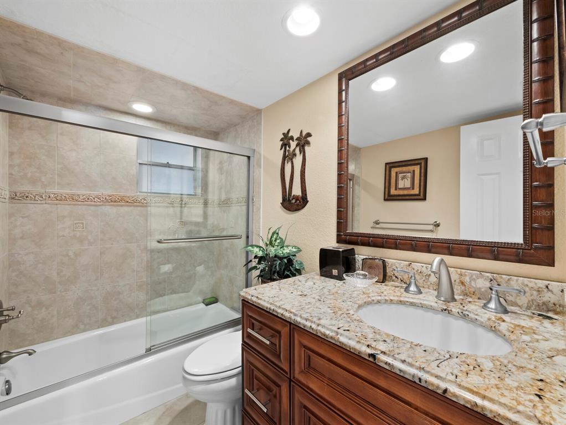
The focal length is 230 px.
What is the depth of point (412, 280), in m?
0.801
